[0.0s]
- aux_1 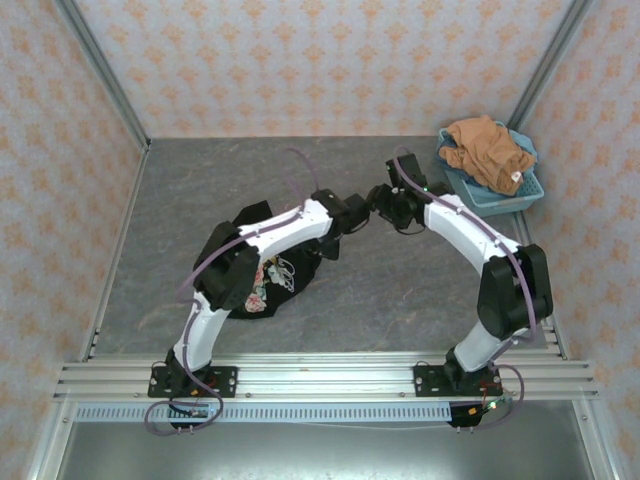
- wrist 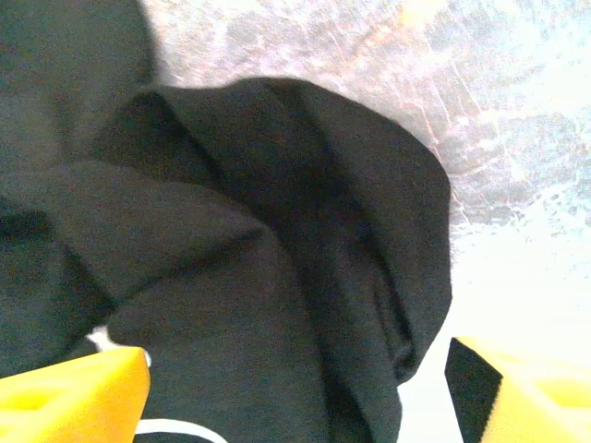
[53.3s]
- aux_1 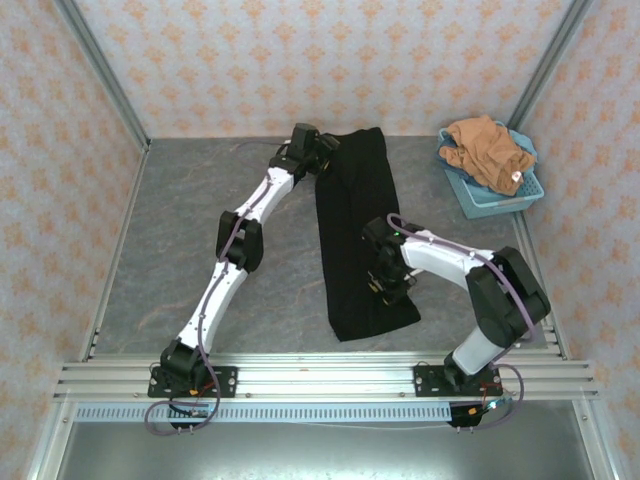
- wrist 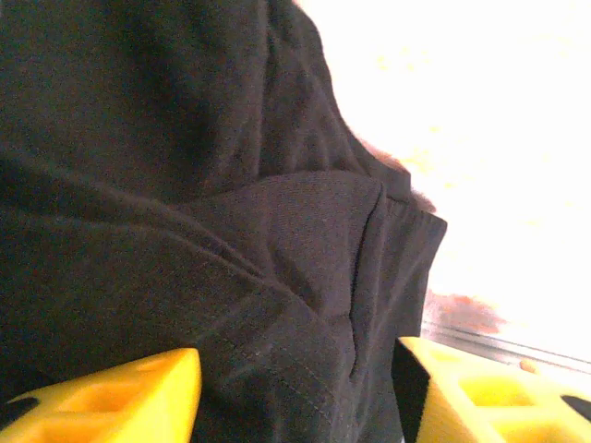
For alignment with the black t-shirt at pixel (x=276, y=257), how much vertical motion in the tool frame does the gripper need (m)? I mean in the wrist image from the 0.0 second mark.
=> up 0.011
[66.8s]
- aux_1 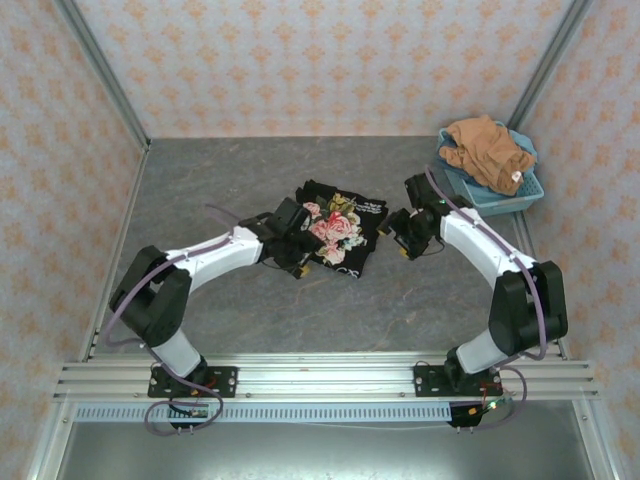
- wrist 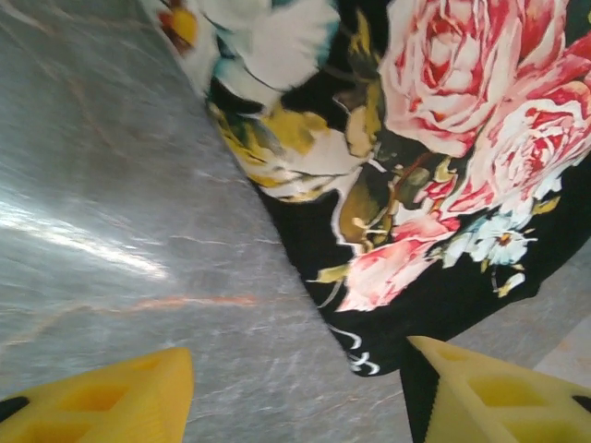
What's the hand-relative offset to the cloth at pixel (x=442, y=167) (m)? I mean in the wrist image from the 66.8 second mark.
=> right 0.050, up 0.035 and forward 0.052
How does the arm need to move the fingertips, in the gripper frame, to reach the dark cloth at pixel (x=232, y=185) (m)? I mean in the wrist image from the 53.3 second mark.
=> left 0.020, up 0.034 and forward 0.035
